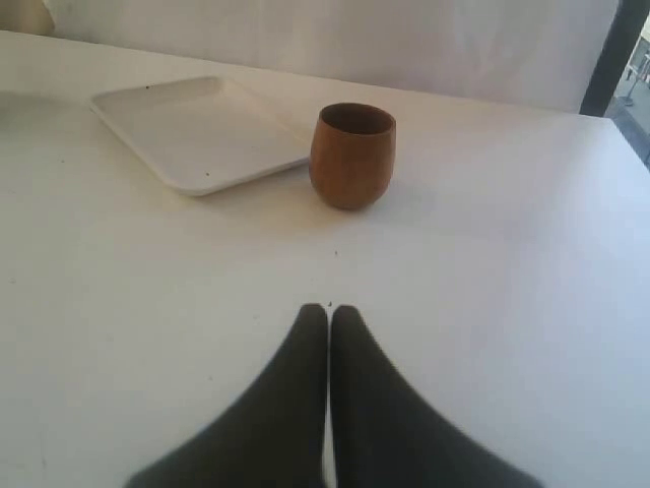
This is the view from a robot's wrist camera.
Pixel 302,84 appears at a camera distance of 69 cm.
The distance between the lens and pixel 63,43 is 74 cm.
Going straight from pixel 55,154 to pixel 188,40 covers 33 cm.
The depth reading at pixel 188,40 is 73 cm.
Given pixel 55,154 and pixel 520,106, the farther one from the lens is pixel 520,106.
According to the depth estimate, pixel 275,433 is 7 cm from the camera.
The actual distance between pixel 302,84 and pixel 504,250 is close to 39 cm.
